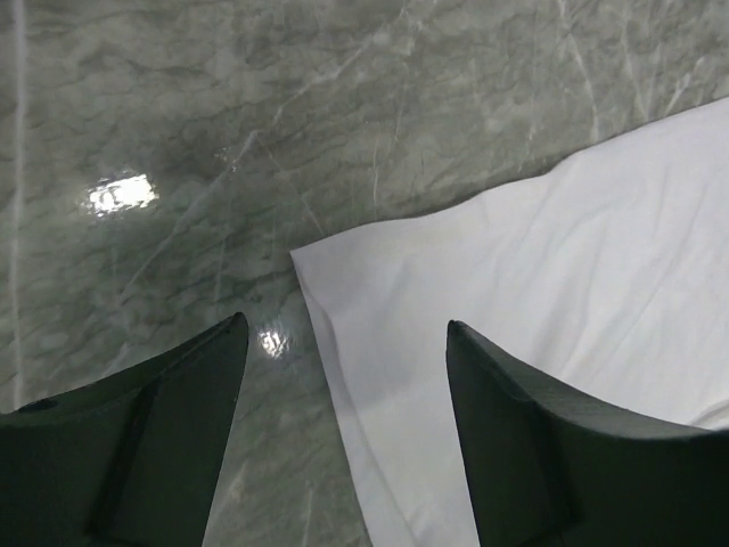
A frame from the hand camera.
Input: Quick one: depth of pixel (162, 391)? I need it in centimetres. No need to be exact. Answer in a sentence.
Output: Pixel (162, 391) is at a depth of 9 centimeters.
Input: I want the one farther from the camera, pixel (92, 300) or pixel (463, 162). Answer in a sentence.
Output: Between pixel (463, 162) and pixel (92, 300), the one that lies farther from the camera is pixel (463, 162).
Input: Which of pixel (668, 325) or pixel (387, 507) is the shorter distance from the camera? Answer in a sentence.
Output: The nearer to the camera, of pixel (668, 325) and pixel (387, 507), is pixel (387, 507).
Input: For my depth test, please say which of pixel (475, 81) and pixel (522, 415) is the farther object. Answer in a sentence.
Output: Comparing pixel (522, 415) and pixel (475, 81), the more distant object is pixel (475, 81).
